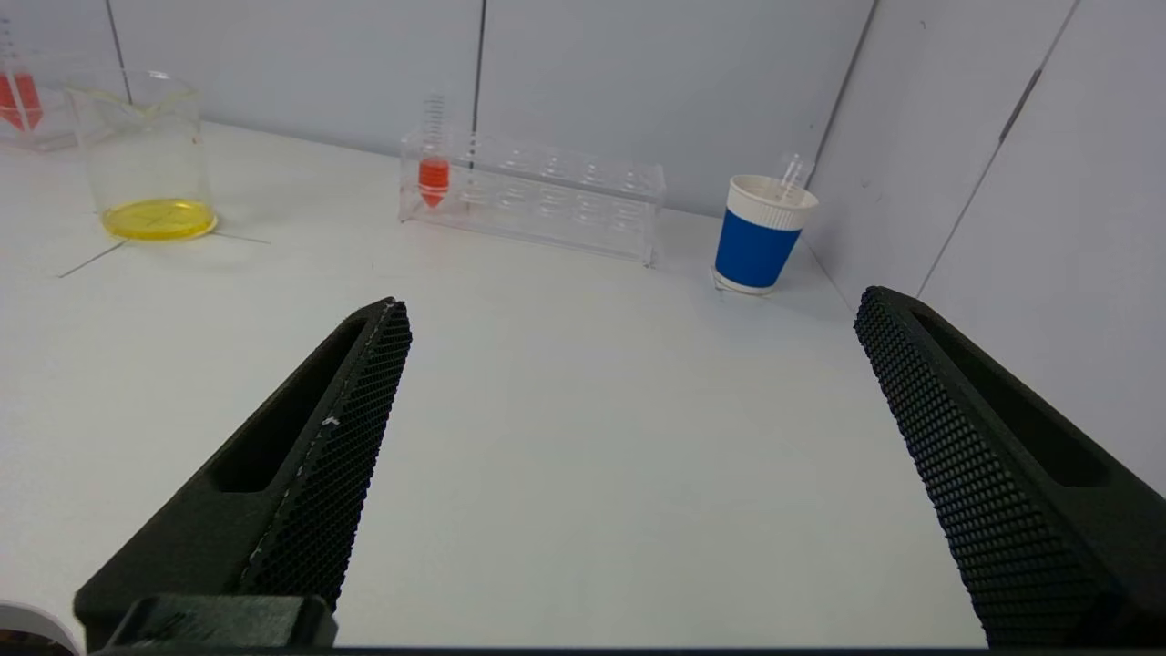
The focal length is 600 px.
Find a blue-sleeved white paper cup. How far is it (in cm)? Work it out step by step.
Location: (762, 220)
Opposite edges: (723, 228), (794, 242)
Apparent size = √((794 - 723)² + (242 - 228)²) = 72 px
Physical size ≈ 6.2 cm
Depth = focal length · physical size / apparent size = 600 · 6.2 / 72 = 51.7 cm
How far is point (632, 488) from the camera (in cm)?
31.4
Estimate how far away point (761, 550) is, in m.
0.29
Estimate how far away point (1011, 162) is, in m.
0.37
